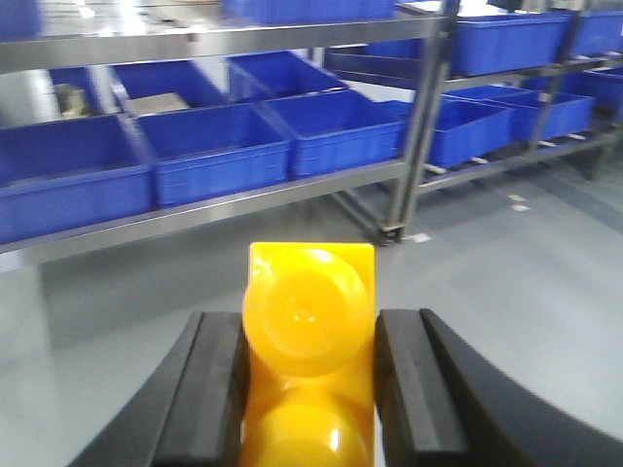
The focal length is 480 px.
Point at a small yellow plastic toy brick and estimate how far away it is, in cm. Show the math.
Position in the image: (308, 318)
Edges: (250, 354), (372, 356)
Span in pixels = √((372 - 250)² + (356 - 354)²) = 122 px
Actual span ≈ 2.7 cm
Depth = focal length × actual span / span in pixels = 480 × 2.7 / 122 = 10.6 cm
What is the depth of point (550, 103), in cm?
200.1
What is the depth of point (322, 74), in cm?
197.6
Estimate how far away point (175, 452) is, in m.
0.074
